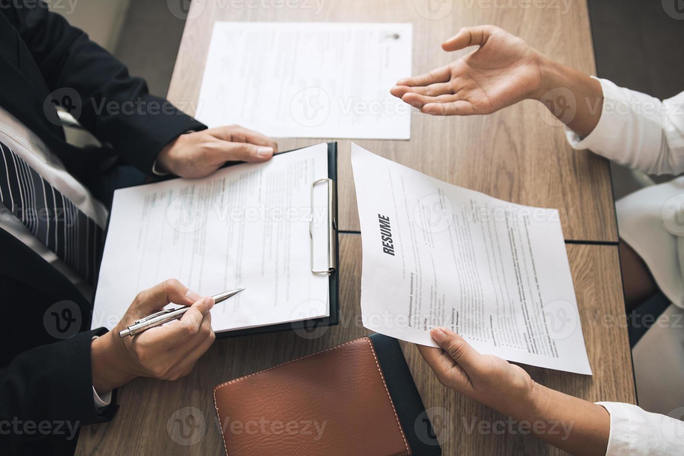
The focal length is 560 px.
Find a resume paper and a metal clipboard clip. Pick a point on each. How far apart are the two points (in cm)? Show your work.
Resume paper: at (464, 266), depth: about 61.3 cm
Metal clipboard clip: at (330, 227), depth: about 60.6 cm
Offset in the image plane: about 15.3 cm
Depth offset = 61.3 - 60.6 = 0.7 cm
Total distance = sqrt(offset in the image plane^2 + depth offset^2) = sqrt(15.3^2 + 0.7^2) = 15.3 cm
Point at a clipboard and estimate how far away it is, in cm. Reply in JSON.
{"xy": [331, 257], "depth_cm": 59.2}
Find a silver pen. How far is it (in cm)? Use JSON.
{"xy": [168, 316], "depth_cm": 56.4}
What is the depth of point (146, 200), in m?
0.69
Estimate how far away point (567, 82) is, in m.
0.72
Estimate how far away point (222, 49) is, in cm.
81.8
